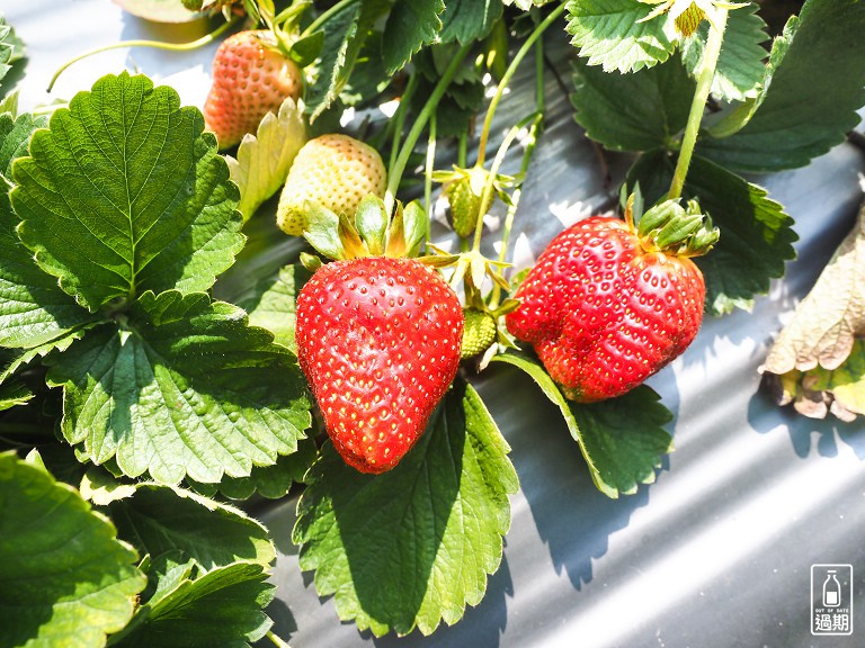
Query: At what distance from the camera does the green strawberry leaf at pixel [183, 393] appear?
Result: Approximately 0.231 m
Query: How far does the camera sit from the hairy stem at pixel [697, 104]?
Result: Approximately 0.230 m
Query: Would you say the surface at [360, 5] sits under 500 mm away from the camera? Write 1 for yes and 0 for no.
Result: 1
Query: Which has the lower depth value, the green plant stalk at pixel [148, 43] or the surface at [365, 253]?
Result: The surface at [365, 253]
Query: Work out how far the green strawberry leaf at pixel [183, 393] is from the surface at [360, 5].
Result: Approximately 0.098 m
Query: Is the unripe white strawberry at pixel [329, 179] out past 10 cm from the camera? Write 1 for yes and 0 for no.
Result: 1
